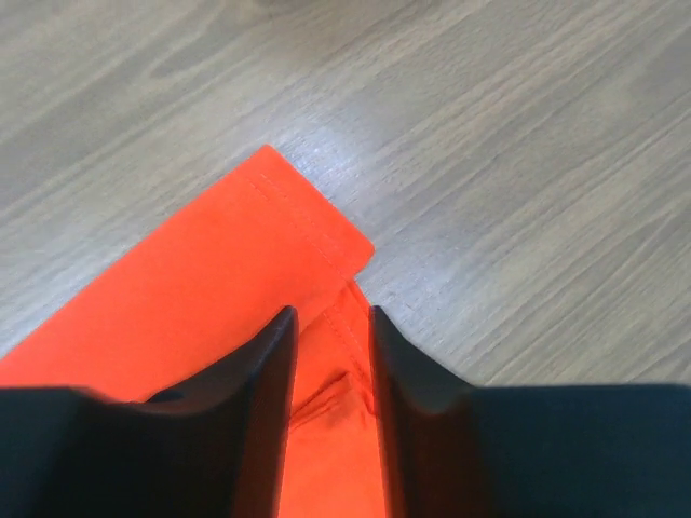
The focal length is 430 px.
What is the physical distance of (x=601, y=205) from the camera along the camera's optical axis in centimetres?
23.4

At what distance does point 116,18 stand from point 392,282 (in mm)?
172

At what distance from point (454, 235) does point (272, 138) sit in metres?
0.102

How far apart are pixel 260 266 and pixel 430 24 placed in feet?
0.480

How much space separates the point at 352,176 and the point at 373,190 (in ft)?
0.040

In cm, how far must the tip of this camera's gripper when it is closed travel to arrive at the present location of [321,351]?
6.3

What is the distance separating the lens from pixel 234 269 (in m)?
0.197

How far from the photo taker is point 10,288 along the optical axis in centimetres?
17.9

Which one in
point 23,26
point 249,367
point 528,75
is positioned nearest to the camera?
point 249,367

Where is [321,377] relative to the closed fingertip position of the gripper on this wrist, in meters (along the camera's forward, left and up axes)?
(0.059, 0.007, -0.037)

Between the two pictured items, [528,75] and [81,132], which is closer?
[81,132]

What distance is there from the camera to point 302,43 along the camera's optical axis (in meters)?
0.198

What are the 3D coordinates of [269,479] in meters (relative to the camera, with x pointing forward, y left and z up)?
(0.091, 0.017, -0.047)

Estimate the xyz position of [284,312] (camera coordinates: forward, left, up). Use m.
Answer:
(0.140, 0.021, -0.017)

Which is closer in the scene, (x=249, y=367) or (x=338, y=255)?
(x=249, y=367)

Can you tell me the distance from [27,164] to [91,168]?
0.082 ft

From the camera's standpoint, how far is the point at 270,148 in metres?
0.198

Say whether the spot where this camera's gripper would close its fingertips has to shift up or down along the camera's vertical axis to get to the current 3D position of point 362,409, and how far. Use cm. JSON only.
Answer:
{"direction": "down", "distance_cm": 5.5}

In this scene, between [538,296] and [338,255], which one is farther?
[538,296]

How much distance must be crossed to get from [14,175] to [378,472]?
0.217 meters

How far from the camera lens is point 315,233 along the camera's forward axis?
0.668 feet

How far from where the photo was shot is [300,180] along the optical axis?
201 millimetres

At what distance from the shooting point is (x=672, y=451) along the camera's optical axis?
31 millimetres

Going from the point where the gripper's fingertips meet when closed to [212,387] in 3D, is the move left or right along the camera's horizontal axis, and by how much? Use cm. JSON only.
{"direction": "left", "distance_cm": 2.0}

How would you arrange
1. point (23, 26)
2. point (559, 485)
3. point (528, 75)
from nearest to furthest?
point (559, 485) < point (23, 26) < point (528, 75)

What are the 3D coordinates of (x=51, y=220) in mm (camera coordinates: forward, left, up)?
(181, 128, 18)

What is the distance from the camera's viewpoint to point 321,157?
0.203 meters
